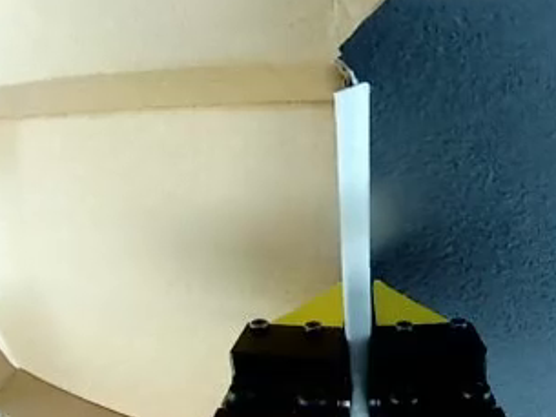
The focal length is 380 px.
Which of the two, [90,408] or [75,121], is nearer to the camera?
[75,121]

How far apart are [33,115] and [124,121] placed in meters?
0.047

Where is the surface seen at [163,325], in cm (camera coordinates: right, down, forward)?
(-4.3, 4.3, 13.3)

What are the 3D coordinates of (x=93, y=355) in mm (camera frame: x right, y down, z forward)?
(-86, 68, 152)

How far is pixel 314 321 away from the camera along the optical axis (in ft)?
0.279

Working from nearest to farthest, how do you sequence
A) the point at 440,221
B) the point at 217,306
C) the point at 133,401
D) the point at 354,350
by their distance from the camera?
1. the point at 354,350
2. the point at 440,221
3. the point at 217,306
4. the point at 133,401

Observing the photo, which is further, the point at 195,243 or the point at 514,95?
the point at 195,243

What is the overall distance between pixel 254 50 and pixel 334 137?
0.032m

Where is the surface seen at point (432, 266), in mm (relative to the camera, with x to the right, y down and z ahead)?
(44, 18, 105)

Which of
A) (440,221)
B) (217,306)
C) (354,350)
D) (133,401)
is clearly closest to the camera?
(354,350)

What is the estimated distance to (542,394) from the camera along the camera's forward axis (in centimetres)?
11.0

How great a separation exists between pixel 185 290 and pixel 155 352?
0.123ft

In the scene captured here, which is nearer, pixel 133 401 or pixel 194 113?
pixel 194 113

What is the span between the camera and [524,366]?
0.355 ft

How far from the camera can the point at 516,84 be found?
0.085 metres

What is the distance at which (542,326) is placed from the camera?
4.03 inches

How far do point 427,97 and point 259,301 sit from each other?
79mm

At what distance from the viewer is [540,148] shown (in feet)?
0.287

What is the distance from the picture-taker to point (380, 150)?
9.9 cm

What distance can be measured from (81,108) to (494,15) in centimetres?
13.0

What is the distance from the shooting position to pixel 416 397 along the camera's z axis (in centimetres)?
6.3

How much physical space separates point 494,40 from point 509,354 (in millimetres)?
103

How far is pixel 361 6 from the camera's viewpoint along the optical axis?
0.089 metres
